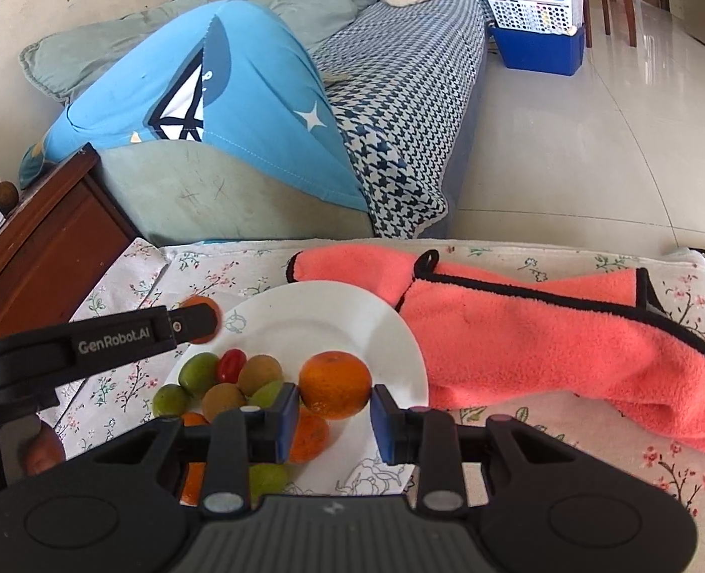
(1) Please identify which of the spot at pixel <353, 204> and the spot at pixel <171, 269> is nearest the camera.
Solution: spot at pixel <353, 204>
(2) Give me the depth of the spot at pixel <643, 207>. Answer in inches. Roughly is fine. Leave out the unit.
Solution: 25
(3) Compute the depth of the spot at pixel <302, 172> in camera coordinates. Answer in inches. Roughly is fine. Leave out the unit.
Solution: 12
